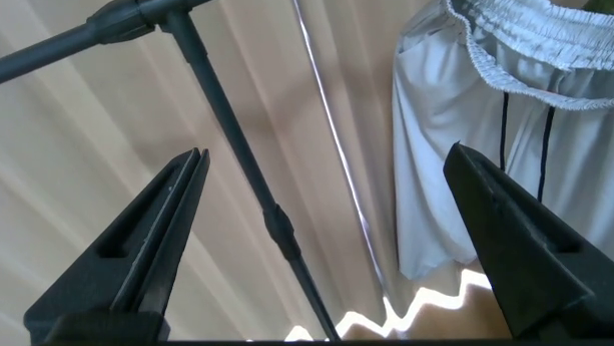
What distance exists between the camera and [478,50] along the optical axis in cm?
36.3

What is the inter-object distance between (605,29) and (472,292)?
3.343 feet

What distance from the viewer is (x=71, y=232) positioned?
74.4 centimetres

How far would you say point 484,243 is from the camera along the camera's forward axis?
0.11 metres

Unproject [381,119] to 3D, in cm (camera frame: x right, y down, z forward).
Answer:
(15.4, -11.1, 68.5)

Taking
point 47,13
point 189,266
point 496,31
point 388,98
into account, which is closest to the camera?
point 496,31

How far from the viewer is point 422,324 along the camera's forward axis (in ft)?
3.59

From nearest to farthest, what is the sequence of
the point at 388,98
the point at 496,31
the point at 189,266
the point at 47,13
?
the point at 496,31, the point at 47,13, the point at 388,98, the point at 189,266

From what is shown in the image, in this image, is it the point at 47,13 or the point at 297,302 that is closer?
the point at 47,13

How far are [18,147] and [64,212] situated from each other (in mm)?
168

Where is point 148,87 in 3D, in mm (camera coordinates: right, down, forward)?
(-287, -154, 579)

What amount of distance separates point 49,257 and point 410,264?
922 millimetres

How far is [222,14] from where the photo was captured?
546 mm

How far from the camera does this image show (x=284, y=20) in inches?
21.44

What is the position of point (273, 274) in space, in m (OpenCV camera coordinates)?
(-0.100, 0.301, 0.960)

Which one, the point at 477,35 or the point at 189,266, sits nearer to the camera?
the point at 477,35

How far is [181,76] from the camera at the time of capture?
22.71 inches

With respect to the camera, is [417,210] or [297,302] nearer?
[417,210]

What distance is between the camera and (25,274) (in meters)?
0.79

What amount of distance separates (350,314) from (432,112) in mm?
910

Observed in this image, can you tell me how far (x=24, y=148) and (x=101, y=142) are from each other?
14.4 cm

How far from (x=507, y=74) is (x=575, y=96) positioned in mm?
65

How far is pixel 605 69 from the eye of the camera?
292 mm
